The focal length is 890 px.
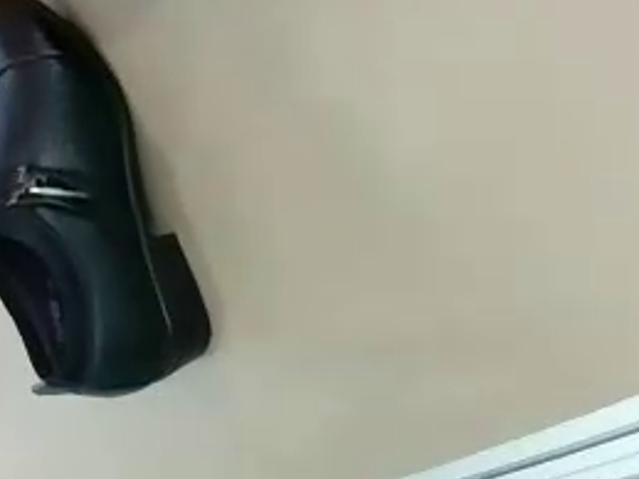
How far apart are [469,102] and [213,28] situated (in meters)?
0.157

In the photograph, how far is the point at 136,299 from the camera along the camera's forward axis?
0.483m

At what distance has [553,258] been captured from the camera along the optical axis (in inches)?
14.15

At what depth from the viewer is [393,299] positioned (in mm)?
424

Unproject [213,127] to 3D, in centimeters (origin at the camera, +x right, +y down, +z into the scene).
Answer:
(-5.6, -6.1, 47.8)

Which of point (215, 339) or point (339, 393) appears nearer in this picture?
point (339, 393)

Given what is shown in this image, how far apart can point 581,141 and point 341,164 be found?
0.125 meters

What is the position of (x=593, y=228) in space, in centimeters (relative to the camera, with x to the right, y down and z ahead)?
(10.8, -0.5, 34.4)

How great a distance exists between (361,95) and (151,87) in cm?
15.1

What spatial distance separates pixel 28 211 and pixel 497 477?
34.5cm

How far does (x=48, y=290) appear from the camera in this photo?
0.478 metres

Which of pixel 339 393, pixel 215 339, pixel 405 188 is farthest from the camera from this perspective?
pixel 215 339

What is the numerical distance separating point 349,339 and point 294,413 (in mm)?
68

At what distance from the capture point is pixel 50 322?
0.484m

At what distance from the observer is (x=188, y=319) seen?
19.98 inches

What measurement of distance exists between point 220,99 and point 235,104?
0.036ft

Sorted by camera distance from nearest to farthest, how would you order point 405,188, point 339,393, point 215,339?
point 405,188, point 339,393, point 215,339

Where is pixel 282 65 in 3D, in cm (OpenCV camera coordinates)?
(-1.7, -8.5, 43.2)

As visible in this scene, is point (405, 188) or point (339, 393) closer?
point (405, 188)

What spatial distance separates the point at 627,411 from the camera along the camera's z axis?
0.497 metres

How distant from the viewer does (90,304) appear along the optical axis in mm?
465

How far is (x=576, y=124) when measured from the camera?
13.33 inches
